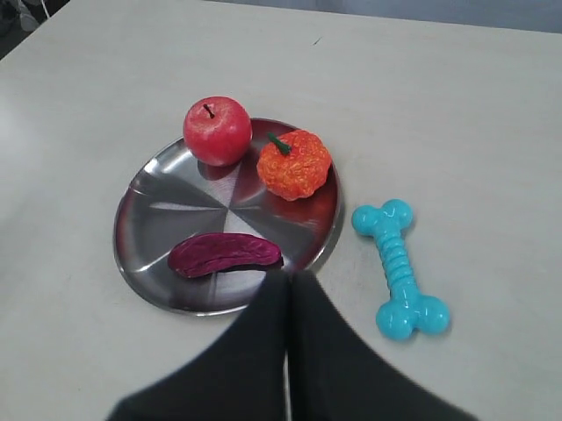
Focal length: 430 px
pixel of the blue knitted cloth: no blue knitted cloth in this image
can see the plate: yes
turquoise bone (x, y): x=400, y=267
